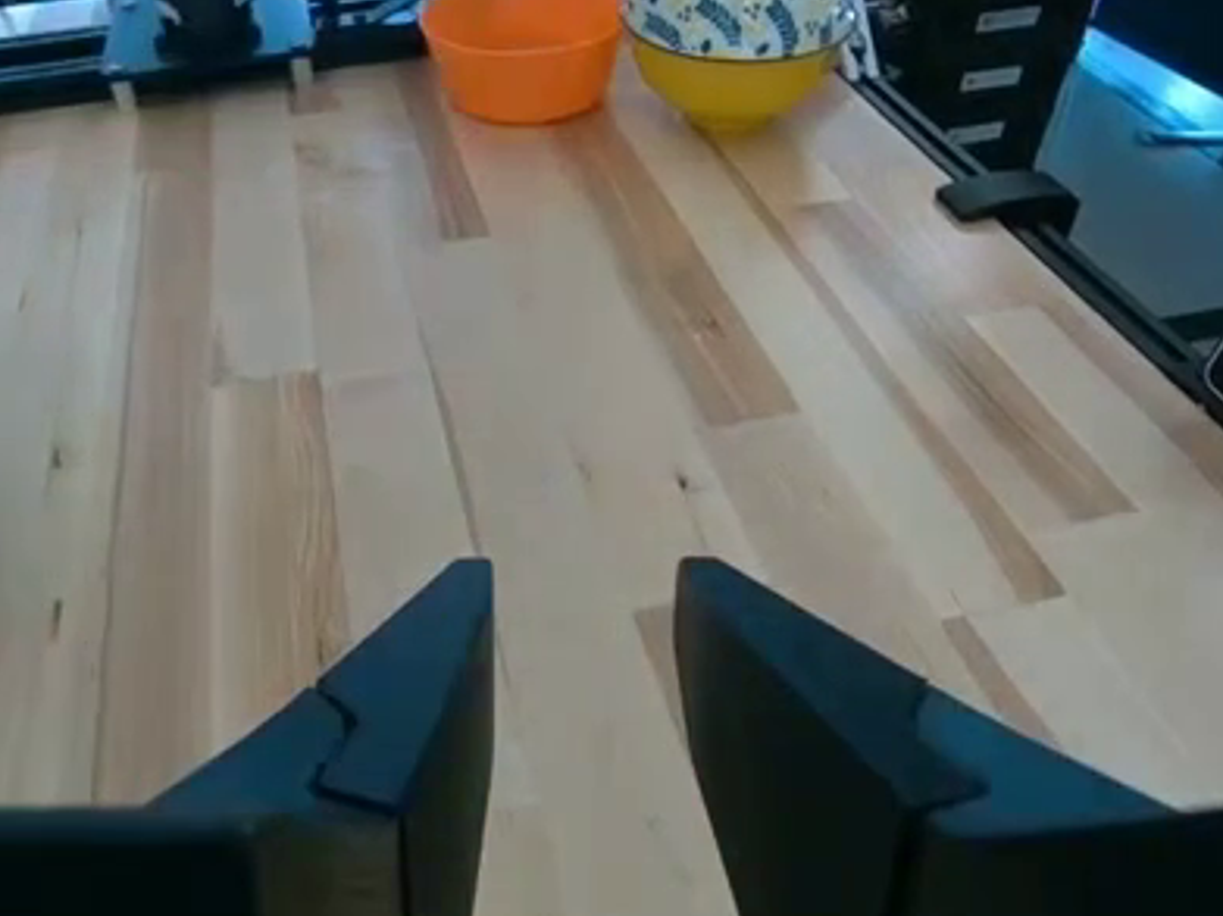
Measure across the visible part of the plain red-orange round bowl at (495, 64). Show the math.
True span ≈ 10.1 cm
Edge pixels: (430, 48), (614, 48)
Span in the image = 614 - 430 = 184 px
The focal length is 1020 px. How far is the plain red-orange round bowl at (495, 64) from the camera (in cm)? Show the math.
Depth = focal length * true span / span in the image = 1020 * 10.1 / 184 = 56.0 cm
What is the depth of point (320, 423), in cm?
39.1
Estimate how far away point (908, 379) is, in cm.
39.3
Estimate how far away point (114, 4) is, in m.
0.656
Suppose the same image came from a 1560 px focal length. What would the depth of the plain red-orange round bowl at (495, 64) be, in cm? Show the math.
Depth = focal length * true span / span in the image = 1560 * 10.1 / 184 = 85.6 cm
